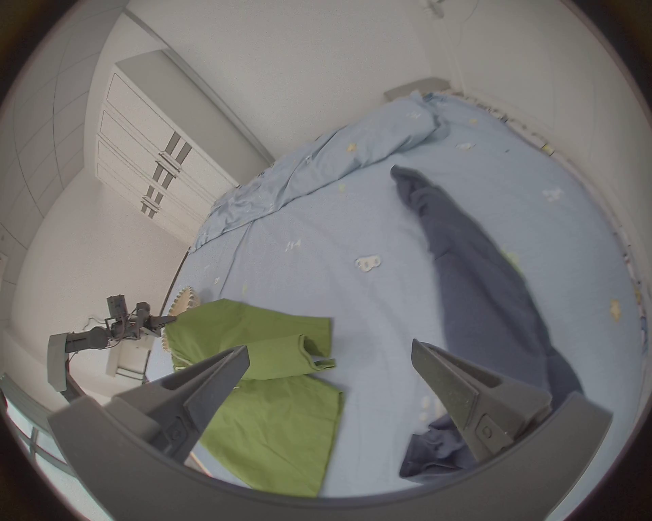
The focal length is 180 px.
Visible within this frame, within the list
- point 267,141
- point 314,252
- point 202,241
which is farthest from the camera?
point 267,141

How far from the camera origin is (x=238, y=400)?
28.2 cm

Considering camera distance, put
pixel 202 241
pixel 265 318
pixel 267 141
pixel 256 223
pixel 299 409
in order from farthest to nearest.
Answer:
pixel 267 141, pixel 202 241, pixel 256 223, pixel 265 318, pixel 299 409

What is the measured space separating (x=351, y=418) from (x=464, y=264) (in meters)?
0.259

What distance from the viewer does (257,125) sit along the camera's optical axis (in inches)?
48.61

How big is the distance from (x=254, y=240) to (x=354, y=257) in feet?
1.377

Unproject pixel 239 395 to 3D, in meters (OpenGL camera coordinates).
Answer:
(-0.179, -0.279, -0.287)

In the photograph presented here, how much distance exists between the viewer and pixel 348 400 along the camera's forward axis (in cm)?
21.5

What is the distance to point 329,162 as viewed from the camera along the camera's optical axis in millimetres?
534

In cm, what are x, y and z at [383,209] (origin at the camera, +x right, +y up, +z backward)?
(12.8, 11.6, -37.3)

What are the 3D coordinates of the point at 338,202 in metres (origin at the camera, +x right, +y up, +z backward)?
(0.034, 0.161, -0.470)

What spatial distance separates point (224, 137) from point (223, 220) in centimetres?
86.6

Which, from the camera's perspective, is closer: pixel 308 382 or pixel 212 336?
pixel 308 382

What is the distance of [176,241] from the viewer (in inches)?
78.55

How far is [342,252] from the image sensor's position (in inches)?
14.59

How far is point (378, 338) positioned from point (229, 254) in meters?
0.670

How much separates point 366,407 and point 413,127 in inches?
25.62

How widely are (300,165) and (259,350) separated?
62.1 centimetres

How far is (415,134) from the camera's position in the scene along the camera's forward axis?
0.393m

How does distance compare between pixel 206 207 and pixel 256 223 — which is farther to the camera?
pixel 206 207

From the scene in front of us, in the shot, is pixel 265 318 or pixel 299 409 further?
pixel 265 318

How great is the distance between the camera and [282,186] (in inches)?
24.76

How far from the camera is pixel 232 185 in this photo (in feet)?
4.033
